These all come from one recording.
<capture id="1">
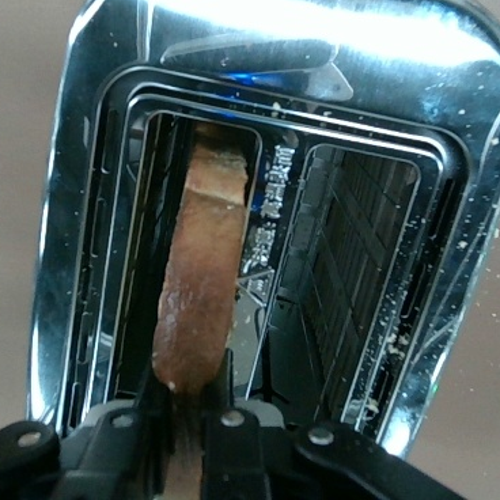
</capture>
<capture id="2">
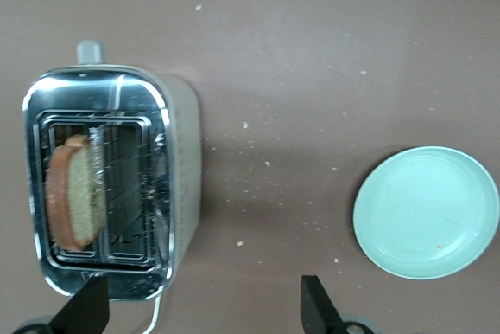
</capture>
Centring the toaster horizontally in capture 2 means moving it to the right.
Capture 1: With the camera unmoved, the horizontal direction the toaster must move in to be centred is left.
